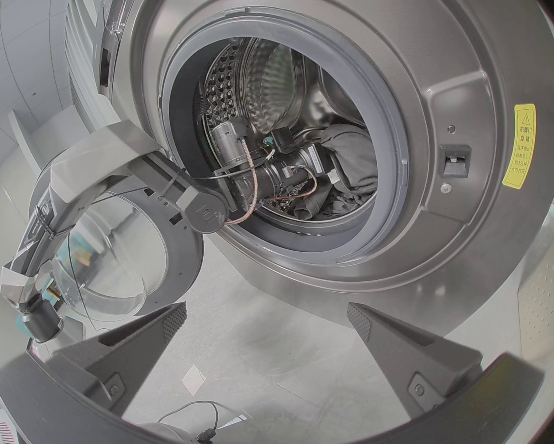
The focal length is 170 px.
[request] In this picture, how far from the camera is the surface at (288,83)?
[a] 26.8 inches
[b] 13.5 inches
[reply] b
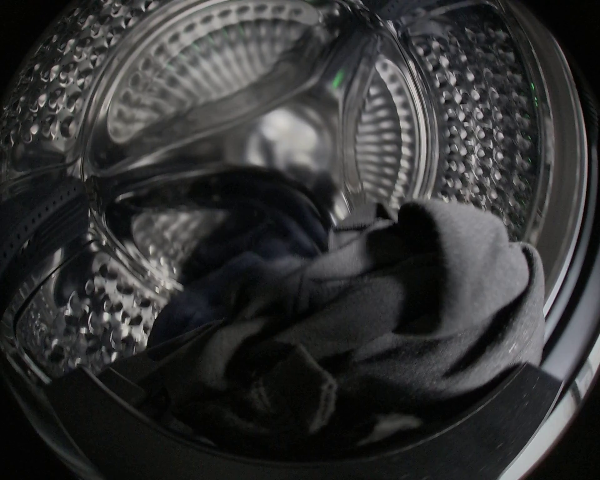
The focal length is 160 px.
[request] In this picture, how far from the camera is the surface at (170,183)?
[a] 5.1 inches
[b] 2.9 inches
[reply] a
